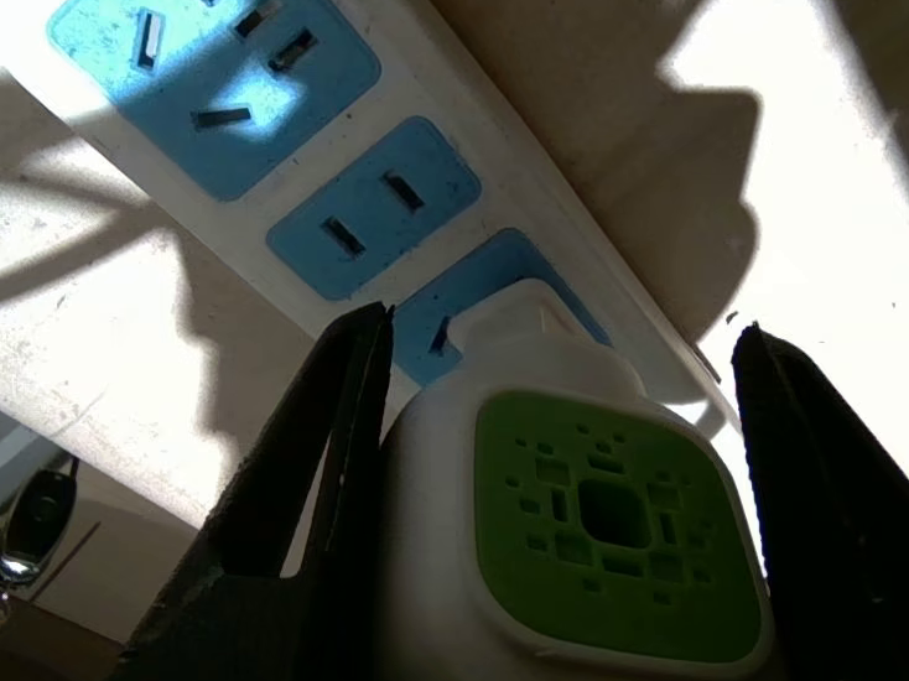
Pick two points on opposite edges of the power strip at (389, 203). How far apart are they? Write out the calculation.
Actual span ≈ 5.2 cm
Opposite edges: (291, 316), (492, 87)
Span in the image = sqrt((492 - 291)^2 + (316 - 87)^2) = 305 px
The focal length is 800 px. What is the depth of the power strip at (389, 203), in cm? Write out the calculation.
Distance from the camera = focal length * actual span / span in the image = 800 * 5.2 / 305 = 13.6 cm
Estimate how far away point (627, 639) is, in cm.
7.9
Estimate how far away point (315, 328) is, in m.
0.14
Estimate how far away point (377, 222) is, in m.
0.13
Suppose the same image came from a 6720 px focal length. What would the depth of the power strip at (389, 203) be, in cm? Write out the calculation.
Distance from the camera = focal length * actual span / span in the image = 6720 * 5.2 / 305 = 114.6 cm
